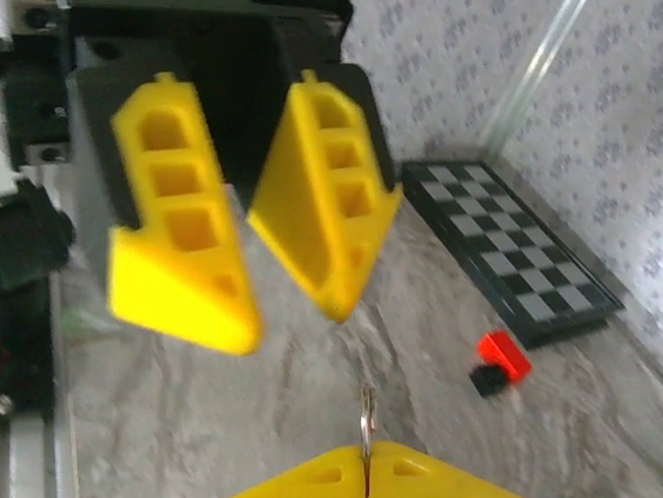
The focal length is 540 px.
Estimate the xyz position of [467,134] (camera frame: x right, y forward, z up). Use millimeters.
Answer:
(252, 985, 210)

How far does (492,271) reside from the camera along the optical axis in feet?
2.32

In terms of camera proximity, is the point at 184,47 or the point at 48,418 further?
the point at 48,418

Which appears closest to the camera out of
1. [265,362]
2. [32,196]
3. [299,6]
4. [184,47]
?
[184,47]

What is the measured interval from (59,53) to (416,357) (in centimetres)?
52.1

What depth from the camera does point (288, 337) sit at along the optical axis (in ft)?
1.89

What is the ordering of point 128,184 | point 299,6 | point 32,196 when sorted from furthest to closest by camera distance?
1. point 32,196
2. point 299,6
3. point 128,184

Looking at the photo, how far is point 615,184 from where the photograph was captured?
0.80 metres

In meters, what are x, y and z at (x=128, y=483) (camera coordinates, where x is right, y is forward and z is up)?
(-0.158, 0.421, -0.183)

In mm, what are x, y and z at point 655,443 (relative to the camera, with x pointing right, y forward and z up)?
(386, 610, -232)

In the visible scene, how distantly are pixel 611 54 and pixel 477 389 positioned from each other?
1.853 ft

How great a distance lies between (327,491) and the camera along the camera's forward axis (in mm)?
73

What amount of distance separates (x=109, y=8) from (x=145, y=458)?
39.6cm

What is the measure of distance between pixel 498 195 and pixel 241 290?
0.81 m

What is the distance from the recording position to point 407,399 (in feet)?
1.83

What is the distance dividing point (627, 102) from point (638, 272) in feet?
0.83

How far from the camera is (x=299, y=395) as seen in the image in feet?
1.72

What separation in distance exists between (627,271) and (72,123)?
826 mm

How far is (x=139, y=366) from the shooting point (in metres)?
0.50

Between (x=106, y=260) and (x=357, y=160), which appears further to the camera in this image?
(x=357, y=160)

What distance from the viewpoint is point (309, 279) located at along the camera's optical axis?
152 millimetres

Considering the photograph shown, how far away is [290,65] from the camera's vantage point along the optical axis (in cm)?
14.7

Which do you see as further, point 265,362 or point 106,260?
point 265,362
